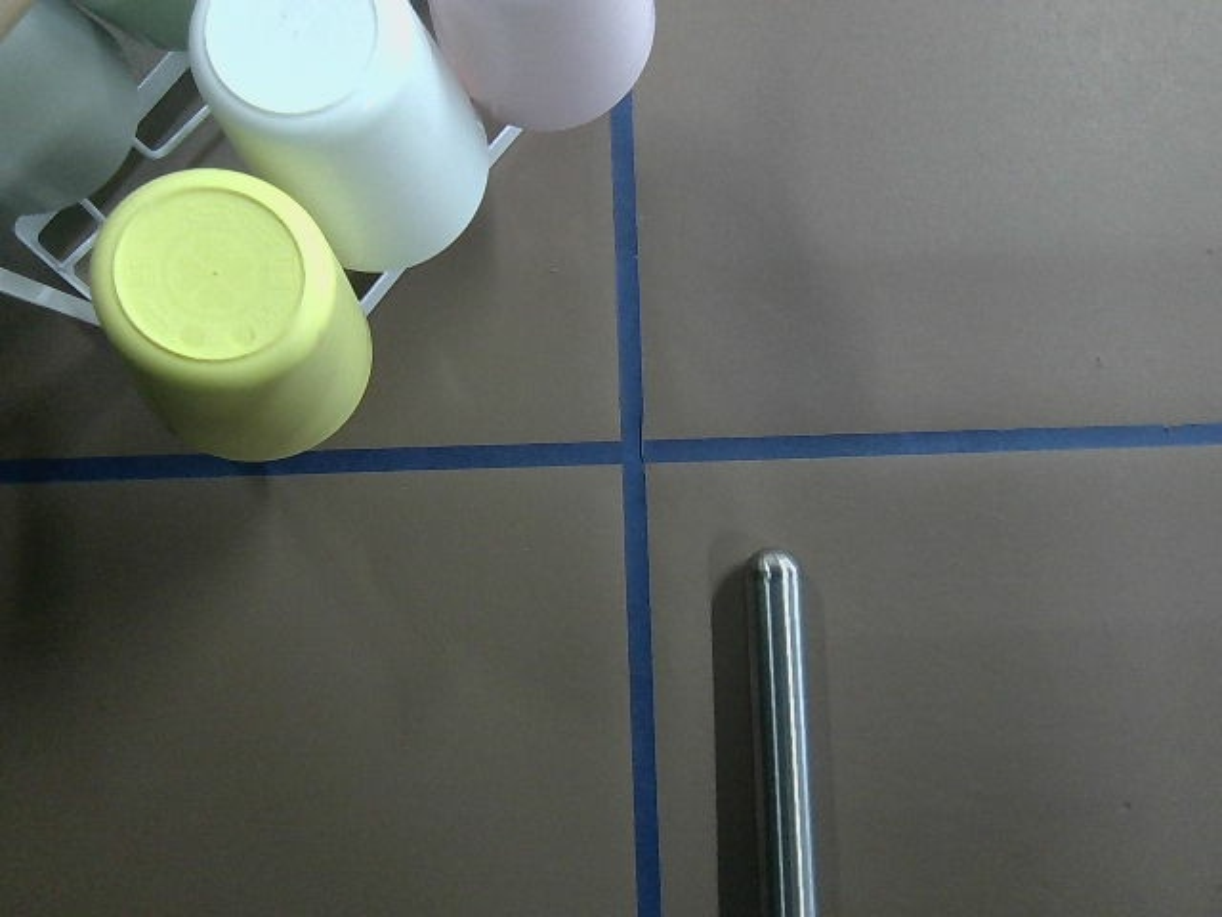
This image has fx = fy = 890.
**Question:** Could you tell me how long the yellow cup is in the real world?
[A] 0.09 m [B] 0.06 m [C] 0.13 m [D] 0.19 m
**Answer:** [A] 0.09 m

**Question:** Which is the closer of the two, the pink container or the yellow cup?
[A] the pink container [B] the yellow cup
**Answer:** [B] the yellow cup

**Question:** Could you tell me the width of the yellow cup?
[A] 0.04 m [B] 0.06 m
**Answer:** [B] 0.06 m

